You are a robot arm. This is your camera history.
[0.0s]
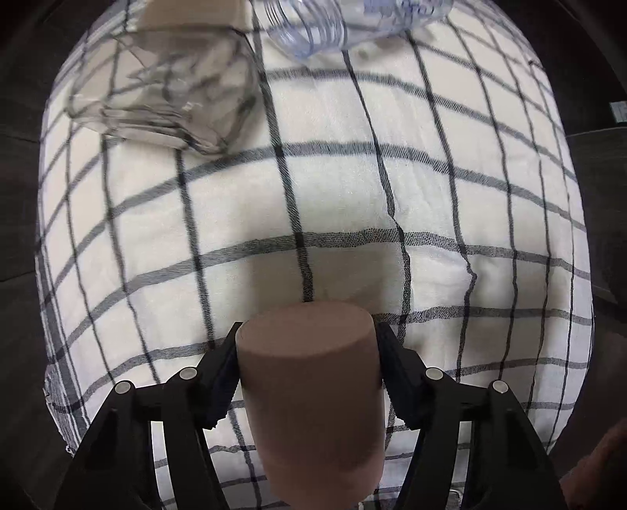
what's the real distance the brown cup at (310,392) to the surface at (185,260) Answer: About 9.0 centimeters.
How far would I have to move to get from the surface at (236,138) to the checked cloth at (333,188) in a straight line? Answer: Roughly 5.7 centimeters.
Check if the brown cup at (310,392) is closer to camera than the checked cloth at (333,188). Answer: yes
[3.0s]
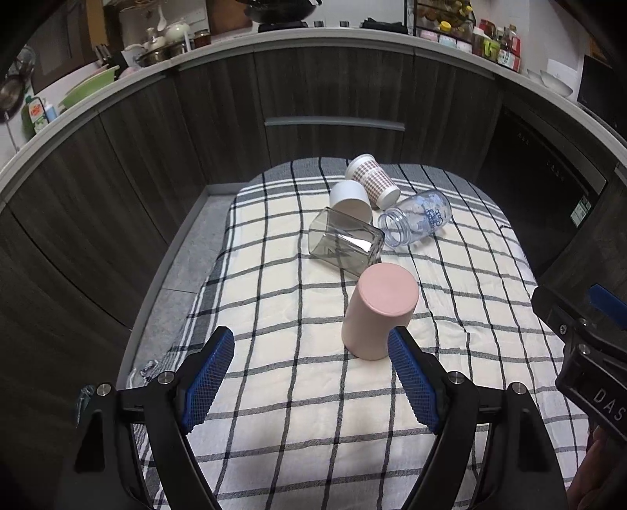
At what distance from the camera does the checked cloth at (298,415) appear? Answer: Somewhere near 23.4 centimeters.
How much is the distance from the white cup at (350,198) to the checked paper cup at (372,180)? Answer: Somewhere around 9.0 centimeters.
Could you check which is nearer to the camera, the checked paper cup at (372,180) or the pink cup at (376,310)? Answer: The pink cup is nearer.
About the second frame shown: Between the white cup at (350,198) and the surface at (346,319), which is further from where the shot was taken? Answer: The white cup at (350,198), it's more distant.
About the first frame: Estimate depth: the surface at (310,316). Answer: The surface at (310,316) sits about 10.6 centimeters away.
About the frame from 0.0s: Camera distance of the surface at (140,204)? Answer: I'd estimate 10.8 centimeters.
